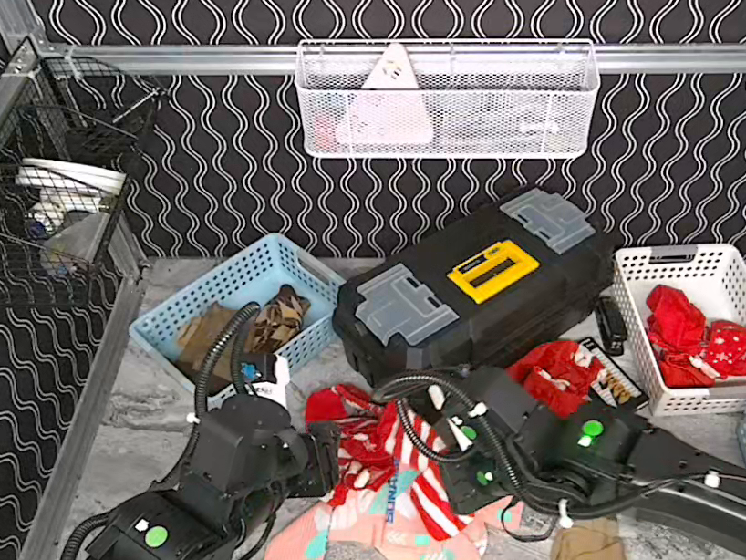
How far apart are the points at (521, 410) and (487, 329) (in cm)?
36.1
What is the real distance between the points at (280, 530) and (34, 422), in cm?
39.1
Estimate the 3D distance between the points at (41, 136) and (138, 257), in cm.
28.2
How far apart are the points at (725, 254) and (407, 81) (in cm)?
61.9
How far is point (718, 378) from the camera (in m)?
1.033
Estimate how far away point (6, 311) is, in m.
0.907
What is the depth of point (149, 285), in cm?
120.8
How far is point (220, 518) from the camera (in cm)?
53.0
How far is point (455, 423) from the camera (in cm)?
58.2
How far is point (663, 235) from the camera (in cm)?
122.6
